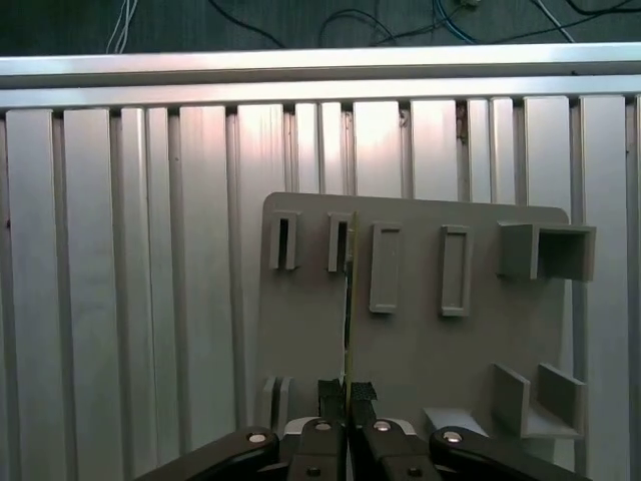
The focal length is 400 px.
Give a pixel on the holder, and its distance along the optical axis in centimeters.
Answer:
(422,342), 26.6 centimeters

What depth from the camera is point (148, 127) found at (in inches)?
10.69

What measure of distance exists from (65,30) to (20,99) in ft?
3.620

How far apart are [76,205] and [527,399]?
0.314 m

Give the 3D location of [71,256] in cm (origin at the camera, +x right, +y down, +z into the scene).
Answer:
(-17.0, 0.7, 27.0)

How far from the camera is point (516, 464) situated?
0.310 ft

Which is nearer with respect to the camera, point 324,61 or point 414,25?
point 324,61

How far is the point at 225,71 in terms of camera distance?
10.59 inches

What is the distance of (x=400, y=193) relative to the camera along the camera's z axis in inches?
10.67

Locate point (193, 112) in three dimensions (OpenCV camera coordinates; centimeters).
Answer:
(-8.6, -9.2, 27.1)

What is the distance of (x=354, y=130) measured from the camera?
0.272 m

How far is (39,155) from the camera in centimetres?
27.0

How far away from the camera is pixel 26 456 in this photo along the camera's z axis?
0.891 ft

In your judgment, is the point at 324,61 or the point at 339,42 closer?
the point at 324,61

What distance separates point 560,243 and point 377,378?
0.146 metres

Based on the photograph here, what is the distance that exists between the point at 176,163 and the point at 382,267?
157 millimetres

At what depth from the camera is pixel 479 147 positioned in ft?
0.898

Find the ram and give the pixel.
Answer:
(348, 302)
